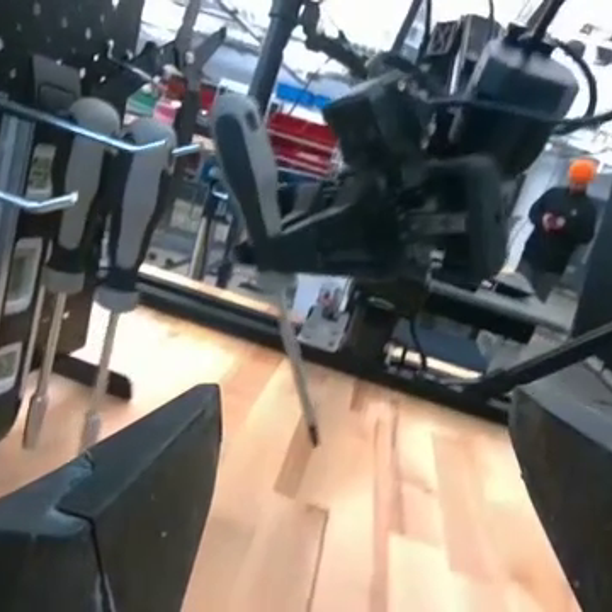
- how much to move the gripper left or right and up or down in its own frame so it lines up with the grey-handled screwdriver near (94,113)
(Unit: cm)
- left 12.8cm / up 5.5cm
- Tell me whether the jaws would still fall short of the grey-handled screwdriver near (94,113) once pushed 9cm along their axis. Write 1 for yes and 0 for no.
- 1
